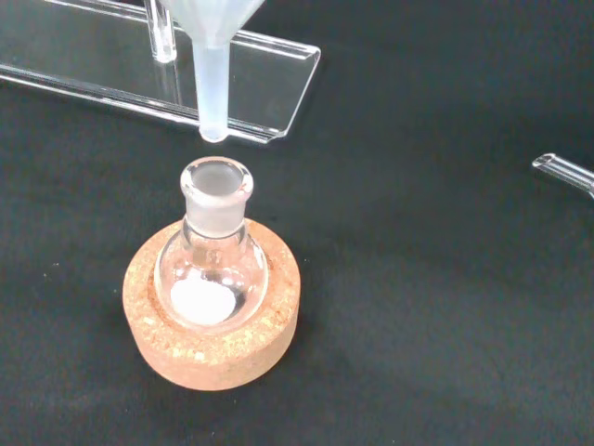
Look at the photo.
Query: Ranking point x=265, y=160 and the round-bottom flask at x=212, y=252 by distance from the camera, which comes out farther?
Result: point x=265, y=160
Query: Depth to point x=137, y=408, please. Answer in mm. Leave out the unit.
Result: 250
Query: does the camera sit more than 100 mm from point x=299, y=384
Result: yes
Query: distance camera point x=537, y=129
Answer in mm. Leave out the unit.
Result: 382
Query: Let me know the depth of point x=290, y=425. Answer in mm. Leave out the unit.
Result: 250
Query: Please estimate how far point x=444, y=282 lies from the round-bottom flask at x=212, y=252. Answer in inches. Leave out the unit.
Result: 5.3
